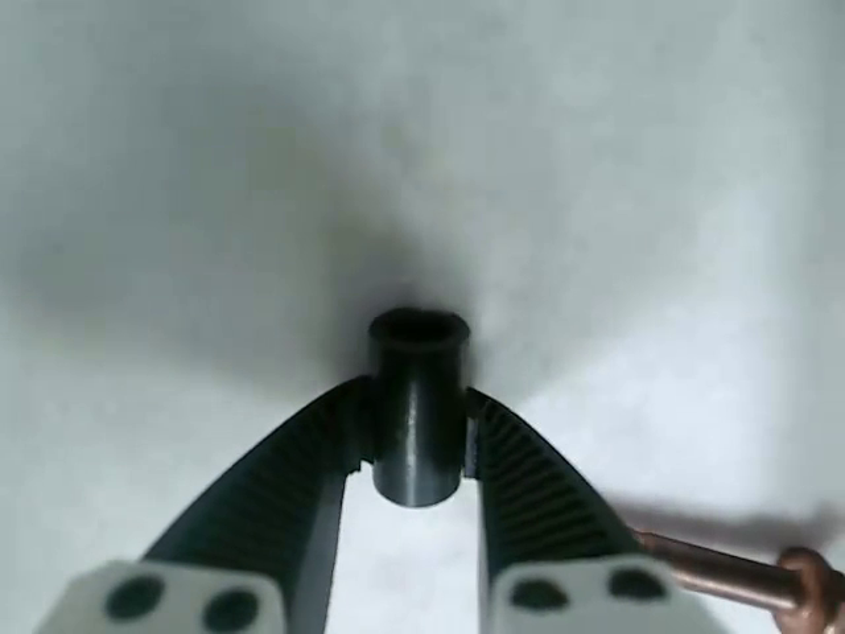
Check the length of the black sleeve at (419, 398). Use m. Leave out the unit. 0.040
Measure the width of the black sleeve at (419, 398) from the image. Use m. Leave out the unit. 0.017
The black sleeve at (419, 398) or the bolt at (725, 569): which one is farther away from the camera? bolt
